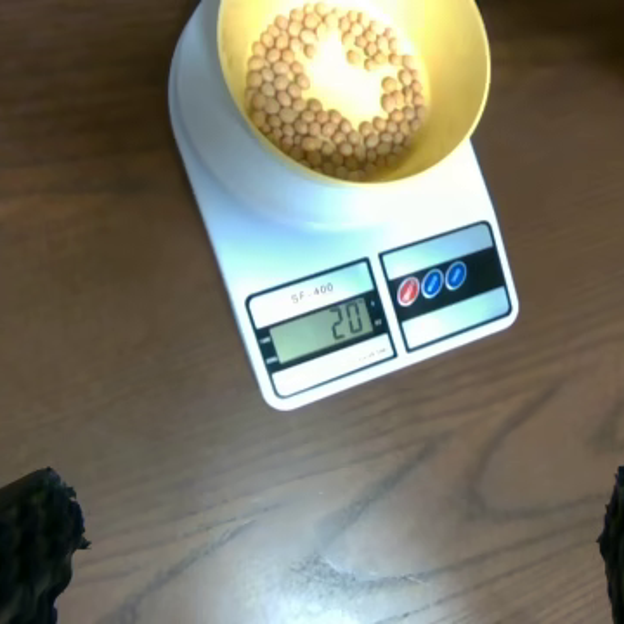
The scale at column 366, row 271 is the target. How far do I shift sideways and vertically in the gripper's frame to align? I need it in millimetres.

right: 11 and down: 38

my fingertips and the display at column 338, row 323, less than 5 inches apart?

No.

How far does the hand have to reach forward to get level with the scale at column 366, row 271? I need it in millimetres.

203

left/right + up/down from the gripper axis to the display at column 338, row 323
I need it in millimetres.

left: 3 and down: 61

